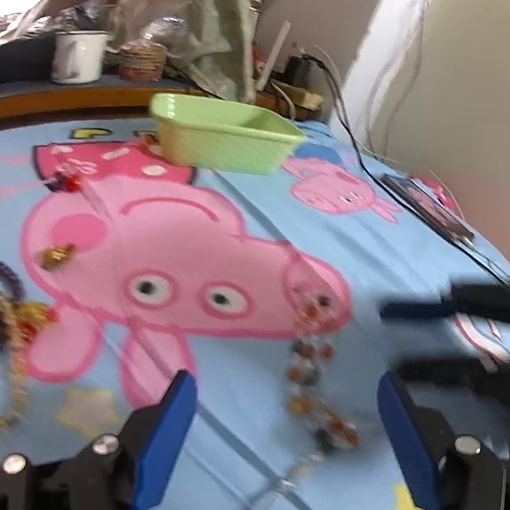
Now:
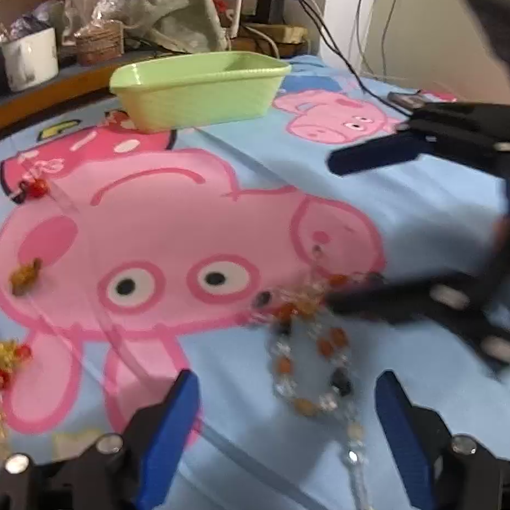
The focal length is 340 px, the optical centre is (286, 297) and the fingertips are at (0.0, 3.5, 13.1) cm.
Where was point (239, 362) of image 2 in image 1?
[234, 369]
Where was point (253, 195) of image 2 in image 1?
[255, 242]
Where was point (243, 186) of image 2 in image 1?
[248, 232]
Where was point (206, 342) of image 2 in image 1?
[209, 346]
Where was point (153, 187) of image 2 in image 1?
[174, 213]
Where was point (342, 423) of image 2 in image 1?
[319, 434]
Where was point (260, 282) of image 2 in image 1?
[254, 310]
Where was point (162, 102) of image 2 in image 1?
[193, 141]
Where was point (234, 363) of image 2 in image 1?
[231, 369]
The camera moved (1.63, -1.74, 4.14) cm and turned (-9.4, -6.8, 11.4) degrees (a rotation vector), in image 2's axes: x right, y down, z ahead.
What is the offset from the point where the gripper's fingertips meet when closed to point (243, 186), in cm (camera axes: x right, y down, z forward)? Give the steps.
In image 1: (248, 232)
Lens distortion: too large to triangulate
Depth ≈ 21.2 cm
Right of the camera ≈ -2.8 cm
Down from the camera ≈ -7.2 cm
From the fingertips = (right, down, depth) - fingertips = (-2.8, -7.2, 21.2) - (0.0, 3.5, 13.1) = (-2.8, -10.7, 8.1) cm
Between the fingers? no
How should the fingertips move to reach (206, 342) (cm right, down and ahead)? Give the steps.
In image 1: (209, 346)
Lens distortion: small
Without the rotation = (209, 346) rotated by (9.4, 6.8, -11.4) degrees = (256, 300)
Disparity in x = 256 - 206 = 50 px
Pixels from centre = 256 - 286 = -30 px
Depth = (focal length * move right - pixels from centre * move ahead) / disparity = (340 * 1.63 - (-30) * 4.14) / 50 = (554.2 - (-124.2)) / 50 = 678.4 / 50 = 13.6 cm
Right of the camera = (x - centre x) * depth / focal length = (206 - 286) * 13.6 / 340 = -3.2 cm
Down from the camera = (y - centre y) * depth / focal length = (342 - 297) * 13.6 / 340 = 1.8 cm
From the fingertips = (right, down, depth) - fingertips = (-3.2, 1.8, 13.6) - (0.0, 3.5, 13.1) = (-3.2, -1.7, 0.5) cm
Between the fingers? maybe
